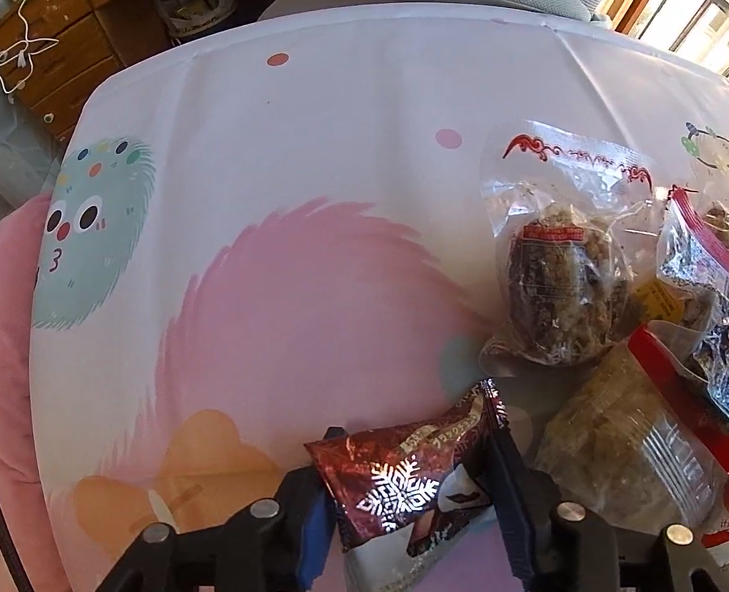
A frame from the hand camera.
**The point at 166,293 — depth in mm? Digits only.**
144

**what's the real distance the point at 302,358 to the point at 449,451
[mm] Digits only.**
62

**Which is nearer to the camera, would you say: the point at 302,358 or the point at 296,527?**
point at 296,527

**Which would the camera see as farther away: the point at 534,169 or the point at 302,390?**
point at 302,390

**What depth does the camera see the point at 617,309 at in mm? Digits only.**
108

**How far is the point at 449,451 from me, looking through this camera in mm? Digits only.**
97

